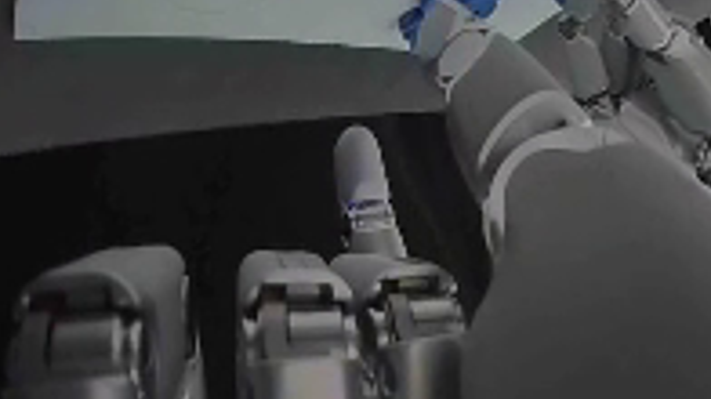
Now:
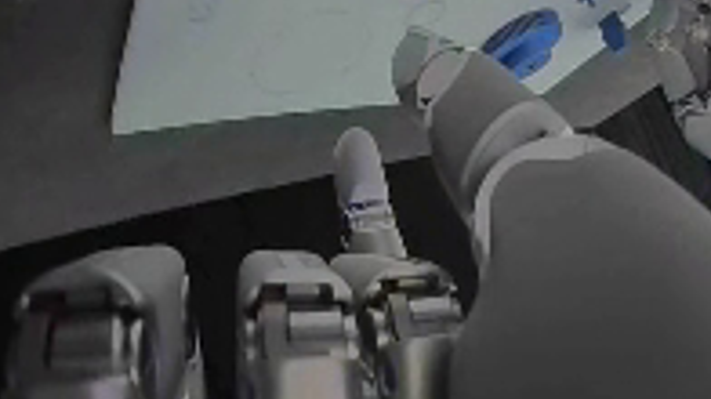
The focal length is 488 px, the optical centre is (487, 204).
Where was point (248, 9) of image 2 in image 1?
out of view
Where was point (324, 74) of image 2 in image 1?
out of view
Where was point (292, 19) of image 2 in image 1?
out of view
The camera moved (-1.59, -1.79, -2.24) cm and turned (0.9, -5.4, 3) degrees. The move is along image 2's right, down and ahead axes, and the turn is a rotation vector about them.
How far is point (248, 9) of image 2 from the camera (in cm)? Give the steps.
In image 1: out of view, so can't triangulate
Depth by eye ~ 17.2 cm
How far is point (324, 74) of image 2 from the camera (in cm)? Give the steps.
In image 1: out of view, so can't triangulate
Depth by eye ~ 24.8 cm
